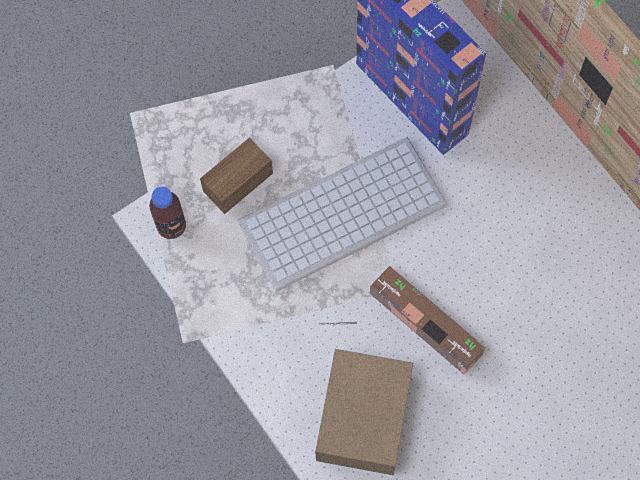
what is distance of the box seen at <427, 320> to the camera
No need to be exact. -> Around 2.1 metres.
Depth-wise, which is further back, the keyboard seen at <341, 213> or the spot at <98, 302>? -> The spot at <98, 302>.
depth of the spot at <214, 345>
No need to be exact. -> Around 2.2 metres.
How far is the block seen at <236, 175> from where the picture was taken? No need to be exact. -> Around 2.2 metres.
For the log: distance between the block seen at <236, 175> and the box seen at <427, 320>? No need to be exact. -> Around 0.4 metres.
How far into the scene is the bottle seen at <167, 213>, counting from the camera? No need to be exact. -> Around 2.1 metres.
how far the keyboard seen at <341, 213> from the bottle seen at <167, 213>
No need to be exact. -> Around 0.3 metres.
Give me the range from the camera to the spot at <400, 406>. No need to be exact. -> Around 2.0 metres.
